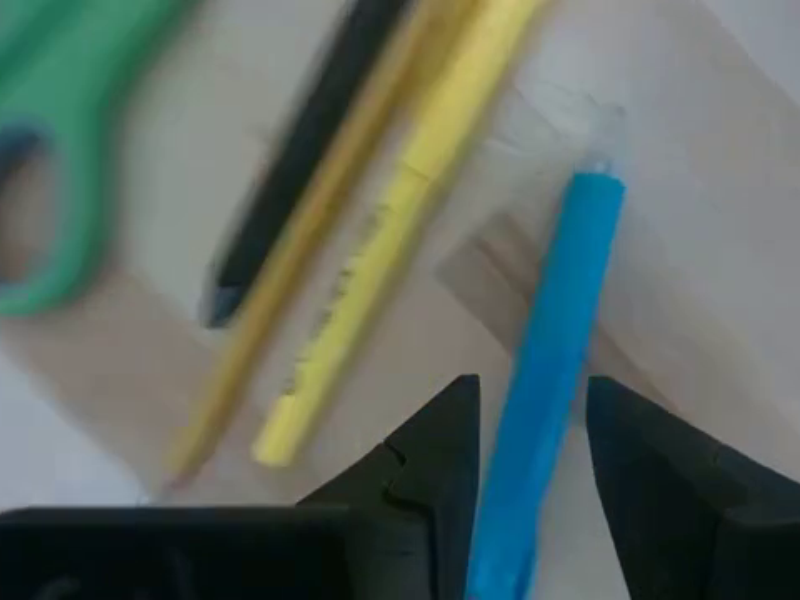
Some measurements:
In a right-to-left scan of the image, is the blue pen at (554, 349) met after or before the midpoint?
before

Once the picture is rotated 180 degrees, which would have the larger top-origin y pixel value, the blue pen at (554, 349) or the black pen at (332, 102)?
the black pen

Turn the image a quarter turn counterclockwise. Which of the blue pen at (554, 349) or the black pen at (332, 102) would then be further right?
the blue pen

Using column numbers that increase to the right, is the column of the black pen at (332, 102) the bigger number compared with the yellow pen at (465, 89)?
no

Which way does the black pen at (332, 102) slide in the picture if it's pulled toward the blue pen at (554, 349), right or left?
right

